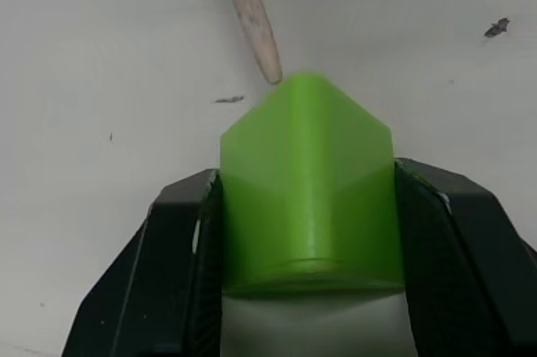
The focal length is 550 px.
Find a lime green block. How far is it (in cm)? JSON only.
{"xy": [307, 157], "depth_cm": 7.9}
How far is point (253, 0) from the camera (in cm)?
10.9
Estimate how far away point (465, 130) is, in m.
0.106
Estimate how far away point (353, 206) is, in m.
0.081
